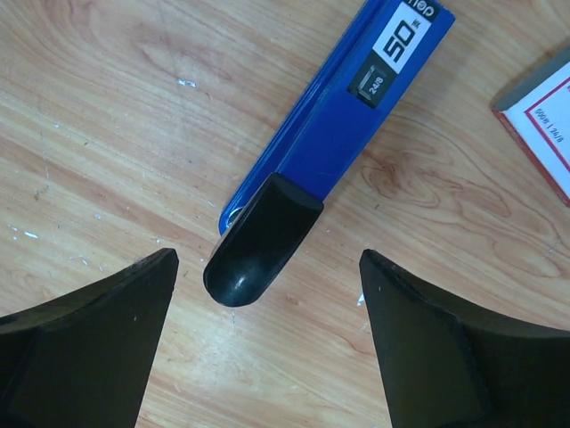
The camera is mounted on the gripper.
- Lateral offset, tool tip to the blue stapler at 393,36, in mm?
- right by 45mm
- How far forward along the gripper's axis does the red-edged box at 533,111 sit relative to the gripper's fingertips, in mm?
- approximately 46mm
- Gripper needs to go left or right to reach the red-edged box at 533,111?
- right
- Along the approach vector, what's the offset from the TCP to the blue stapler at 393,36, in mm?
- approximately 43mm
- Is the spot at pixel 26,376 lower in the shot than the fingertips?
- yes
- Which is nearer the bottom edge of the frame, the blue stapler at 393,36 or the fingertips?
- the fingertips
